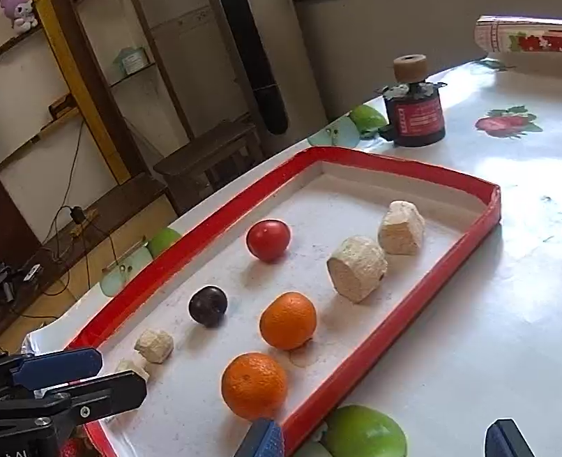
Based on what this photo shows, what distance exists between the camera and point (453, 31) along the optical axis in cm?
143.5

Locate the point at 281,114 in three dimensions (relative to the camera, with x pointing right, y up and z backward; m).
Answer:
(-0.016, 0.552, -2.030)

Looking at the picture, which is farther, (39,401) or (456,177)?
(456,177)

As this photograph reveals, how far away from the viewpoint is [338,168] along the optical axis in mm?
403

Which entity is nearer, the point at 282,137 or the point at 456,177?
the point at 456,177

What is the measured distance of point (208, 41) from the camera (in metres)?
2.04

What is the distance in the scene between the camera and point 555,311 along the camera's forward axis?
0.20 meters

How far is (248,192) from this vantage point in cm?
38.9

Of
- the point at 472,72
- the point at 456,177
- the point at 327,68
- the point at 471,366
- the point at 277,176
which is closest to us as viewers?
the point at 471,366

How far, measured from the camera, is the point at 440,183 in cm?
31.4

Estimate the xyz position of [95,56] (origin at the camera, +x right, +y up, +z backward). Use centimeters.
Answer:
(-91.1, 84.3, -180.6)

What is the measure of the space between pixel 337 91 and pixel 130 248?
128.7cm

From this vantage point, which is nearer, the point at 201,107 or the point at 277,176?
the point at 277,176

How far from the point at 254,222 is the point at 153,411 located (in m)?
0.19

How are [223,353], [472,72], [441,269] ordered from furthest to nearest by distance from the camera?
[472,72] > [223,353] > [441,269]

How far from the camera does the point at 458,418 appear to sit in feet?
0.58

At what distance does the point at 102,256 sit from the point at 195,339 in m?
1.58

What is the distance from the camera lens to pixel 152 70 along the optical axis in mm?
1924

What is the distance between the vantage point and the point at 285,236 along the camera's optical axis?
327 mm

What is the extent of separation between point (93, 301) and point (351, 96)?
1.98 m

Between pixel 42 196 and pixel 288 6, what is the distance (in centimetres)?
144.5

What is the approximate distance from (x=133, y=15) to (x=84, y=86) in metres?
0.39

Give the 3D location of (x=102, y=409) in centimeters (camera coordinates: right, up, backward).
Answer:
(-8.5, -7.6, -17.2)
